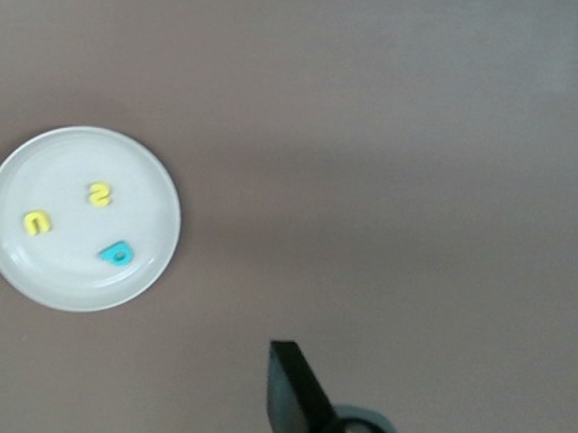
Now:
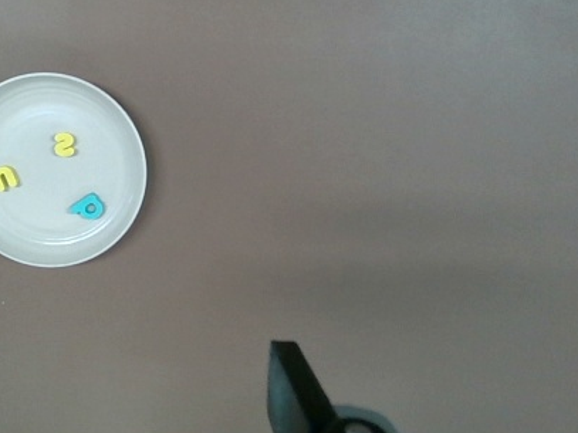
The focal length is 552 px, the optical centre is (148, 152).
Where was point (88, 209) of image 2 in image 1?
[117, 256]
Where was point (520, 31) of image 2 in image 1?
[534, 116]
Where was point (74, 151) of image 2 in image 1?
[108, 201]
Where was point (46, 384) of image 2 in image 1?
[61, 415]
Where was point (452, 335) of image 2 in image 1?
[440, 383]
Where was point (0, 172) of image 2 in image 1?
[33, 217]
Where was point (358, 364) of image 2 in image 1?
[355, 405]
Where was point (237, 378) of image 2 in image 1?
[243, 415]
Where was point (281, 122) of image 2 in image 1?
[309, 185]
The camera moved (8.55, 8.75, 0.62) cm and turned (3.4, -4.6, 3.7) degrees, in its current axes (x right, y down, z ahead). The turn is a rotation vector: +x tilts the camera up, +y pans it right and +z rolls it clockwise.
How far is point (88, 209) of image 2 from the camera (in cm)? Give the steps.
Match in image 1: (117, 256)
Lens distortion: small
Corrected for the turn = (117, 256) rotated by (-3.4, 4.6, -3.7) degrees = (169, 291)
Parallax in y = 291 − 209 = 82 px
Pixels from centre = 291 − 152 = 139 px
Depth = (focal length × move down − pixels from centre × move ahead) / parallax = (552 × 8.75 − 139 × 0.62) / 82 = (4830 − 86.18) / 82 = 4743.82 / 82 = 57.9 cm
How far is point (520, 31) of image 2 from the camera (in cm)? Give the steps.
Match in image 1: (534, 116)
Lens distortion: small
Corrected for the turn = (534, 116) rotated by (-3.4, 4.6, -3.7) degrees = (600, 120)
Parallax in y = 120 − 31 = 89 px
Pixels from centre = 120 − 152 = -32 px
Depth = (focal length × move down − pixels from centre × move ahead) / parallax = (552 × 8.75 − (-32) × 0.62) / 89 = (4830 − (-19.84)) / 89 = 4849.84 / 89 = 54.5 cm
